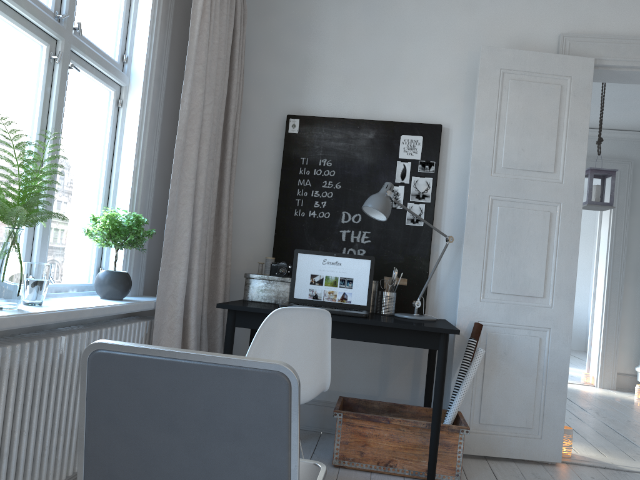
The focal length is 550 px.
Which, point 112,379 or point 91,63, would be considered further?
point 91,63

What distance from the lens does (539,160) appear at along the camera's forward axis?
3178 mm

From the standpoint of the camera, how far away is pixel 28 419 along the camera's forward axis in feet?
5.87

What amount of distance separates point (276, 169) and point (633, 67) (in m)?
2.19

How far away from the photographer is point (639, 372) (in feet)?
18.7

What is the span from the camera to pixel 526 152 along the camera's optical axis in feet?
10.4

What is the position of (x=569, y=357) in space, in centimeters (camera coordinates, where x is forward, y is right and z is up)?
(315, 141, -61)

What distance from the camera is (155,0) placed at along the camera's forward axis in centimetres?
271

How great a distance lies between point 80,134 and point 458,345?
222cm

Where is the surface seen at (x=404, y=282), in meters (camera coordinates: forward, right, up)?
(3.17, 0.48, -0.18)

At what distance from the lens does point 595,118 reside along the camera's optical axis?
18.8 ft

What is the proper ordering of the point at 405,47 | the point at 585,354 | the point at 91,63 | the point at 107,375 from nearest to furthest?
the point at 107,375 < the point at 91,63 < the point at 405,47 < the point at 585,354

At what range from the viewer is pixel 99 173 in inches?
102

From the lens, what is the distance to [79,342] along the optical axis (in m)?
2.05

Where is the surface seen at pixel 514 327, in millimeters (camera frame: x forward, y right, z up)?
(3146, 1105, -441)

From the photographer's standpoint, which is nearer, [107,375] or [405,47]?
[107,375]

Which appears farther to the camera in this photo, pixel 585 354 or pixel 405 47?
pixel 585 354

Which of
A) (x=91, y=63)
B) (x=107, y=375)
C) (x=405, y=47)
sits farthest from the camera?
(x=405, y=47)

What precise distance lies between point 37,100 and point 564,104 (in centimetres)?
273

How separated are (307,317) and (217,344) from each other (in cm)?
117

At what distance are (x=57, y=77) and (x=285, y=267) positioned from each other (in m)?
1.45

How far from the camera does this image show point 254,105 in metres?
3.52

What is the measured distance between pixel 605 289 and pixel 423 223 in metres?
3.76
